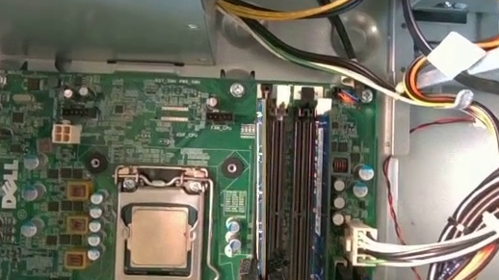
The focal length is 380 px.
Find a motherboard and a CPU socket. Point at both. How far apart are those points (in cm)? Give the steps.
Motherboard: at (110, 196), depth: about 20.7 cm
CPU socket: at (159, 235), depth: about 20.4 cm
Difference across the image: about 3.4 cm
Depth difference = 20.7 - 20.4 = 0.3 cm
Total distance = sqrt(difference across the image^2 + depth difference^2) = sqrt(3.4^2 + 0.3^2) = 3.4 cm
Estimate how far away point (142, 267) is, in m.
0.205
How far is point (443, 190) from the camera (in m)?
0.232
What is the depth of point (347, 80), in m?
0.214
